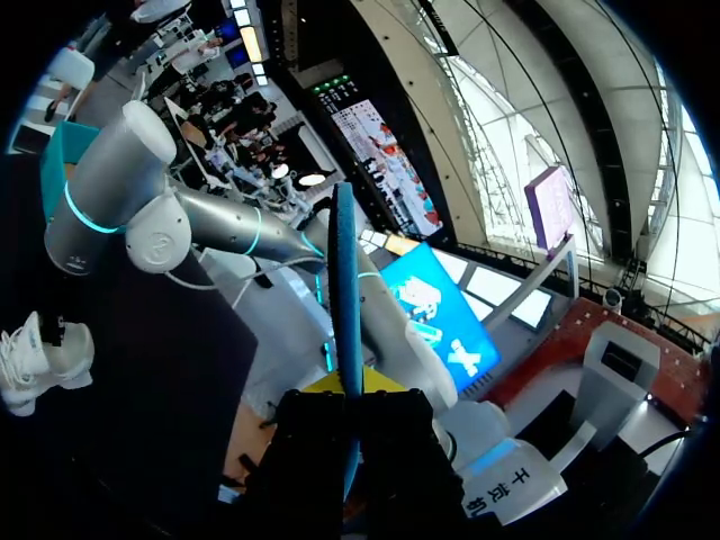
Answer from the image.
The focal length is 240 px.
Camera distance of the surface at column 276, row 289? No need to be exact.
3.5 m
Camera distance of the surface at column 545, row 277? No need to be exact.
1.7 m
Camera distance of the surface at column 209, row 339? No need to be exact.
0.7 m
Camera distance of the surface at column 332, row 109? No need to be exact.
5.9 m
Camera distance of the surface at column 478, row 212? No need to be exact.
5.9 m
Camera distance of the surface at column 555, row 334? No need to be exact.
1.8 m
